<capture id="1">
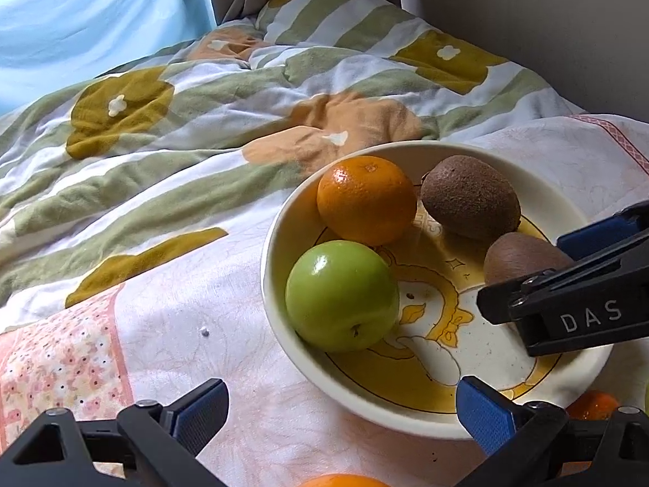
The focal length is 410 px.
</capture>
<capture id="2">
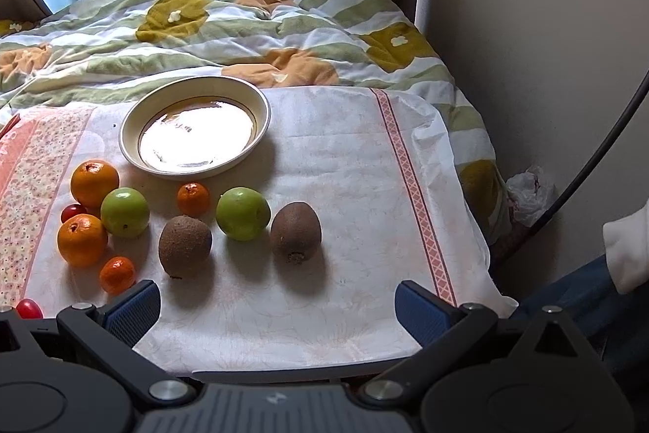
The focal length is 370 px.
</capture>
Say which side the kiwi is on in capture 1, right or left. Right.
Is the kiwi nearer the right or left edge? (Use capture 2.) Left.
